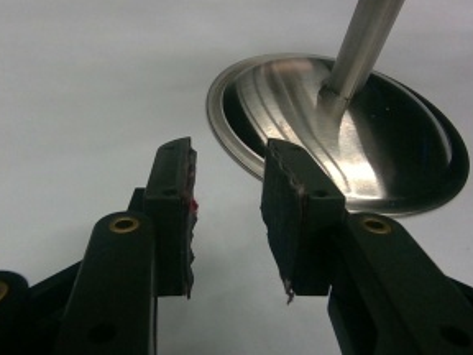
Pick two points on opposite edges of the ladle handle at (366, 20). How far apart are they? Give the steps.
Real size ≈ 1.7 cm
Edge pixels: (354, 15), (388, 31)
Size in the image = sqrt((388 - 354)^2 + (31 - 15)^2) = 38 px
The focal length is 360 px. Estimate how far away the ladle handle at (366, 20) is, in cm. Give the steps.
Depth = focal length * real size / size in the image = 360 * 1.7 / 38 = 16.1 cm
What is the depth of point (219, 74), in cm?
22.8
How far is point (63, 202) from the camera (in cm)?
15.0
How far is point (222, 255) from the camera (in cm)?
13.8
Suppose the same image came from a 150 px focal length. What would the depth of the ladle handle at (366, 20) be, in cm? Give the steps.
Depth = focal length * real size / size in the image = 150 * 1.7 / 38 = 6.7 cm
